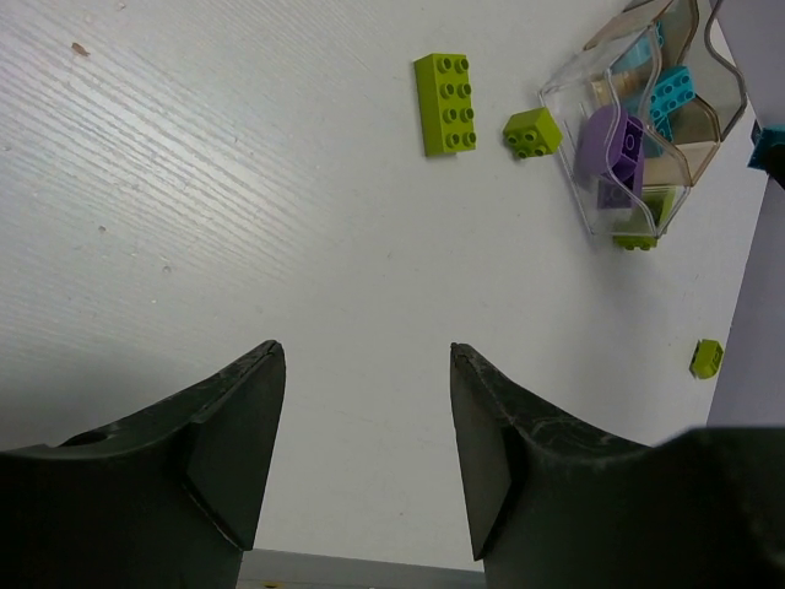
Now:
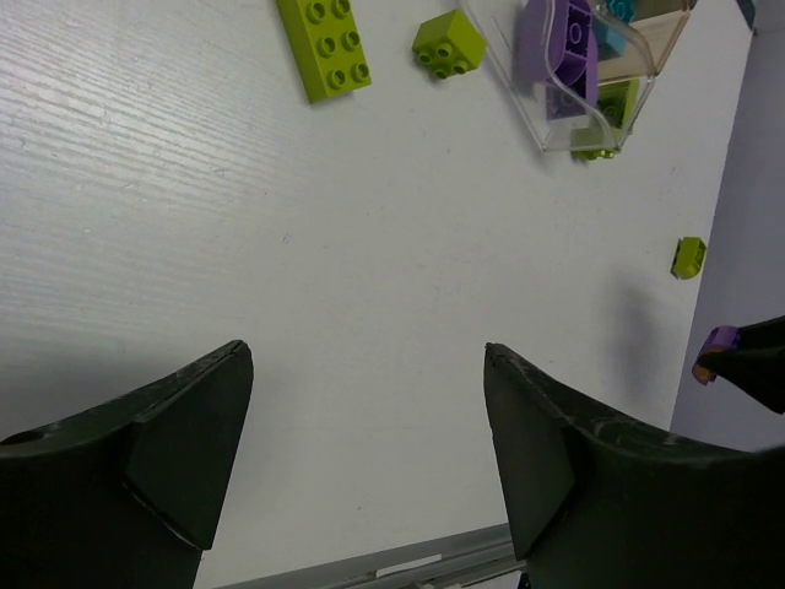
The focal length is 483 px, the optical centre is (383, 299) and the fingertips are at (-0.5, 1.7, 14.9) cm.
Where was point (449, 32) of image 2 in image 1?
[537, 122]
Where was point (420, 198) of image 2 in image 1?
[492, 248]
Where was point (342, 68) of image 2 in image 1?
[458, 133]
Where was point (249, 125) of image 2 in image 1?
[382, 163]
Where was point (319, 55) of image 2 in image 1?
[443, 121]
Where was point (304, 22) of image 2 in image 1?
[437, 96]
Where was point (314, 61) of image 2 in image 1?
[439, 124]
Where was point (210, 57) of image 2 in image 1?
[365, 107]
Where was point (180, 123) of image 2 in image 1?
[336, 151]
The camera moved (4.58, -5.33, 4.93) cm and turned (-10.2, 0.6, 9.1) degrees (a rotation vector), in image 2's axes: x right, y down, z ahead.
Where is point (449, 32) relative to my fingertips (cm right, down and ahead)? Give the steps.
In image 1: (537, 122)
Lens distortion: small
With the camera's turn undone = (537, 122) rotated by (10.2, -0.6, -9.1) degrees = (506, -7)
Disparity in x = 506 − 449 = 57 px
Pixels from centre = 506 − 383 = 123 px
Depth = (focal length × move right − pixels from centre × move ahead) / disparity = (483 × 4.58 − 123 × 4.93) / 57 = (2212.14 − 606.39) / 57 = 1605.75 / 57 = 28.2 cm
Right of the camera ≈ 3.9 cm
Down from the camera ≈ -15.8 cm
Offset = (right, down, depth) − fingertips = (3.9, -15.8, 28.2) − (-0.5, 1.7, 14.9) = (4.4, -17.5, 13.3) cm
Would closing now pinch that exact spot? no
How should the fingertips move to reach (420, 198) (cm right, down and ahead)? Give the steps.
In image 1: (492, 248)
Lens distortion: small
With the camera's turn undone = (492, 248) rotated by (10.2, -0.6, -9.1) degrees = (474, 142)
Disparity in y = 142 − 198 = -56 px
Pixels from centre = 142 − 299 = -157 px
Depth = (focal length × move down − pixels from centre × move ahead) / disparity = (483 × (-5.33) − (-157) × 4.93) / (-56) = (-2574.39 − (-774.01)) / (-56) = -1800.38 / (-56) = 32.1 cm
Right of the camera = (x − centre x) × depth / focal length = (420 − 383) × 32.1 / 483 = 2.5 cm
Down from the camera = (y − centre y) × depth / focal length = (198 − 299) × 32.1 / 483 = -6.7 cm
Offset = (right, down, depth) − fingertips = (2.5, -6.7, 32.1) − (-0.5, 1.7, 14.9) = (3.0, -8.4, 17.2) cm
Would closing now pinch that exact spot? no
